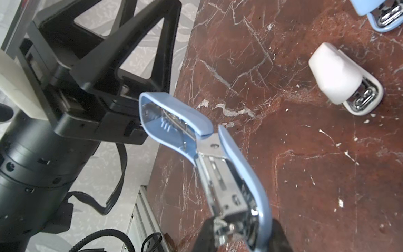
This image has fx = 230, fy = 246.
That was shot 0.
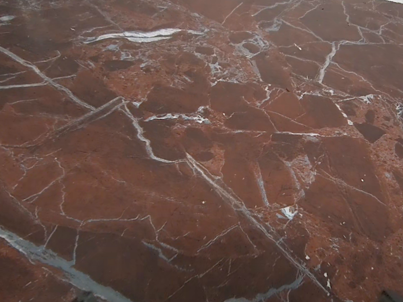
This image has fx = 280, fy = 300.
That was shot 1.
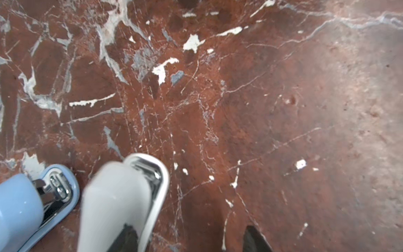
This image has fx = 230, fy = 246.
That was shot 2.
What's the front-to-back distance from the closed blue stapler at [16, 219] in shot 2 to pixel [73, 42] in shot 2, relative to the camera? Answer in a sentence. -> The extra depth of pixel [73, 42] in shot 2 over the closed blue stapler at [16, 219] in shot 2 is 1.5 in.
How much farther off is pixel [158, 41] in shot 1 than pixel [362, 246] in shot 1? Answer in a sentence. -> From the viewpoint, pixel [158, 41] in shot 1 is farther than pixel [362, 246] in shot 1 by approximately 4.3 in.
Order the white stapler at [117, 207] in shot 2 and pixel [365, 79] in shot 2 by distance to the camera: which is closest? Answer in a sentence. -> Out of the white stapler at [117, 207] in shot 2 and pixel [365, 79] in shot 2, closest to the camera is the white stapler at [117, 207] in shot 2.
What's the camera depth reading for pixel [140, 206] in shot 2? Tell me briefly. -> Pixel [140, 206] in shot 2 is at a depth of 4.1 in.
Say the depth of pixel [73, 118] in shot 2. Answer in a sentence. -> The camera is separated from pixel [73, 118] in shot 2 by 5.7 in.
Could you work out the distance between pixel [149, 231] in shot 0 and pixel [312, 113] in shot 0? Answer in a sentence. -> The 3D distance between pixel [149, 231] in shot 0 and pixel [312, 113] in shot 0 comes to 17.8 in.
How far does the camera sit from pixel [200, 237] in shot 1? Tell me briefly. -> Pixel [200, 237] in shot 1 is at a depth of 7.8 in.
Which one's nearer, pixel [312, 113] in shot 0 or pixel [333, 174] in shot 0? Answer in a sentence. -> Out of pixel [312, 113] in shot 0 and pixel [333, 174] in shot 0, closest to the camera is pixel [333, 174] in shot 0.
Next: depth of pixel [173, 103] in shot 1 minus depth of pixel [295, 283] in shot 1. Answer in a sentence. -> From the camera, pixel [173, 103] in shot 1 is more distant than pixel [295, 283] in shot 1 by 3.1 in.
